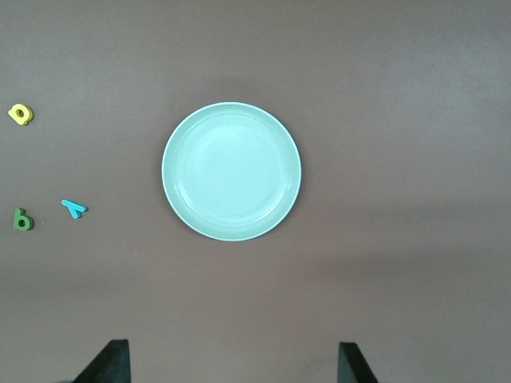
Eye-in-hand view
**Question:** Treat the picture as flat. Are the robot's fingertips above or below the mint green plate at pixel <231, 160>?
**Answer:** below

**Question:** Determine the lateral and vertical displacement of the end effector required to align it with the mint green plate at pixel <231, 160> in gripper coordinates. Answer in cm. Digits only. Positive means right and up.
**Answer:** -2.9, 10.6

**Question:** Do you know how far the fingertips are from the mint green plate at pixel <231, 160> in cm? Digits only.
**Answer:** 39.1

